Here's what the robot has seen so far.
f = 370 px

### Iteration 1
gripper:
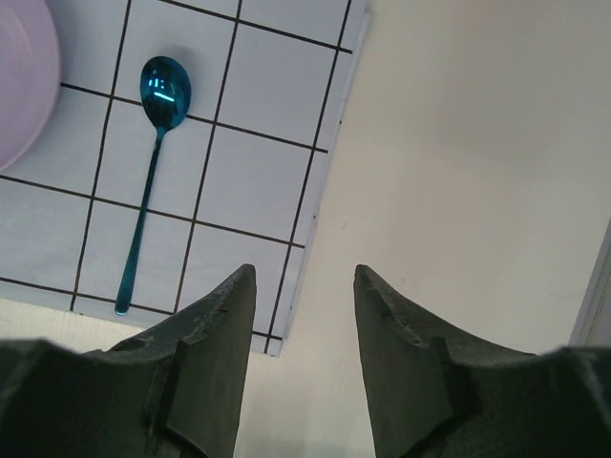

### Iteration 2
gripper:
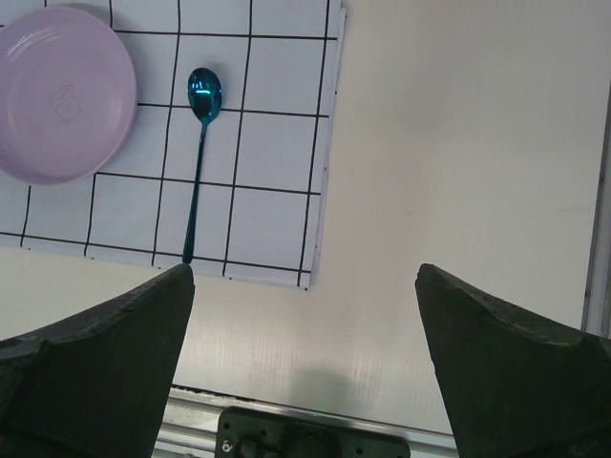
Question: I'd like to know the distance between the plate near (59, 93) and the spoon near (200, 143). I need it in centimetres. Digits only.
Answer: 18.1

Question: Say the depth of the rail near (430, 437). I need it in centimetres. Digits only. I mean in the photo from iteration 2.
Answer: 37.3

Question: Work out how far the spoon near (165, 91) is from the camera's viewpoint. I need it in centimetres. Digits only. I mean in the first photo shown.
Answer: 26.9

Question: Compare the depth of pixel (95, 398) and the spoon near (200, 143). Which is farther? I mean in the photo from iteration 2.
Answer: spoon near (200, 143)

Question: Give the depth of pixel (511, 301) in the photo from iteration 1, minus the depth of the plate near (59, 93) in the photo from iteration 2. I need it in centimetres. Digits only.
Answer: -8.5

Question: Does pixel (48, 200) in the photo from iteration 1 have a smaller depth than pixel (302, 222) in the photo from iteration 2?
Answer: Yes.

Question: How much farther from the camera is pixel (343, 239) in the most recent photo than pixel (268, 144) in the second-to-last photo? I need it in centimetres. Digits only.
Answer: 8.1

